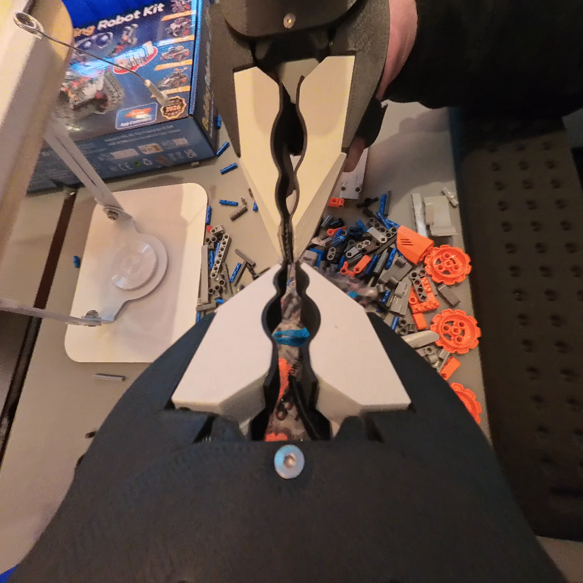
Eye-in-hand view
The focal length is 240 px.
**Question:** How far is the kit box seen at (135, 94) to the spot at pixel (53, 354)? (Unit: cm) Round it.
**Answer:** ~33 cm.

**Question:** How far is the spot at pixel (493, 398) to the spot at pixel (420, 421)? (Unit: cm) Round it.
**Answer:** ~21 cm.

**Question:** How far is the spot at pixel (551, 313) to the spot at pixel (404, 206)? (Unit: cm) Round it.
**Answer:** ~16 cm.

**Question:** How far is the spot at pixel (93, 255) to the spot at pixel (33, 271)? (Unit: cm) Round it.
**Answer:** ~10 cm.

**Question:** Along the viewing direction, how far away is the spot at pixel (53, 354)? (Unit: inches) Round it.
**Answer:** ~12 in.

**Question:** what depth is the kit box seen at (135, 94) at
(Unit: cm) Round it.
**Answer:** ~29 cm.

